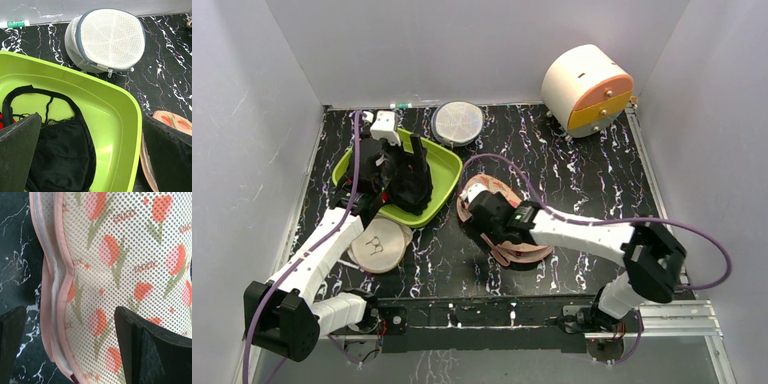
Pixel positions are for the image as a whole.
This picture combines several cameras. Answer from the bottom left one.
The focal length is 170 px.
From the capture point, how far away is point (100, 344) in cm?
18.5

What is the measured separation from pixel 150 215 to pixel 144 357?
0.128 m

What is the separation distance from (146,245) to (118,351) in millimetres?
116

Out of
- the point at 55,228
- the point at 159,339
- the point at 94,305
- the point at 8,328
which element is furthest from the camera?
the point at 94,305

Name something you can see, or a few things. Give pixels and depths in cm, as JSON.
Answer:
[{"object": "laundry bag", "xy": [126, 252], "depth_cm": 17.3}]

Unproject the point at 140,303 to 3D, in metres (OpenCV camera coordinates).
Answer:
(0.047, 0.017, 0.188)

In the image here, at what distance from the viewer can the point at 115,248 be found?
17.0 cm

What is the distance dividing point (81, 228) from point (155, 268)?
0.273 ft

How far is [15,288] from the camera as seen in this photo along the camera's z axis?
19.7 centimetres

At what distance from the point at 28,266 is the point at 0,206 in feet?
0.222

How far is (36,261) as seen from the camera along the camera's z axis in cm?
19.4

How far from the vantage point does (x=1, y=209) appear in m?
0.171

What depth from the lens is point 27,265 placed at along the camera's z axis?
0.633ft

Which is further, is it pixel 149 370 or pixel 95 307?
pixel 95 307

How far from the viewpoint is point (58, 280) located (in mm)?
182

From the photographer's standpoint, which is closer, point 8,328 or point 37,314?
point 8,328

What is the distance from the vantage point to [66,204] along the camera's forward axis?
12.9cm

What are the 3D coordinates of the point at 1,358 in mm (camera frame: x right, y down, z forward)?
(-53, 40, 91)
